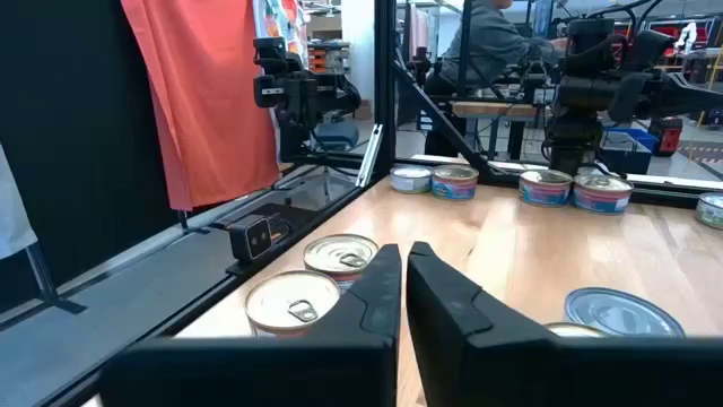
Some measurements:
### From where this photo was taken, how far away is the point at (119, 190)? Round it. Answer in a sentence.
The estimated depth of the point at (119, 190) from the camera is 229 cm.

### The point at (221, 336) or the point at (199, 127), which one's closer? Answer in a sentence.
Between the point at (199, 127) and the point at (221, 336), the one more in the foreground is the point at (221, 336).

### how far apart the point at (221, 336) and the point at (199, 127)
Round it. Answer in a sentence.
The point at (221, 336) and the point at (199, 127) sit about 267 cm from each other.

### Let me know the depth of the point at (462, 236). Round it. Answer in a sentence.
The scene depth at the point at (462, 236) is 55 cm.

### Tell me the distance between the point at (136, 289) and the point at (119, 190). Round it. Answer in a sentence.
The estimated distance from the point at (119, 190) to the point at (136, 289) is 64 cm.

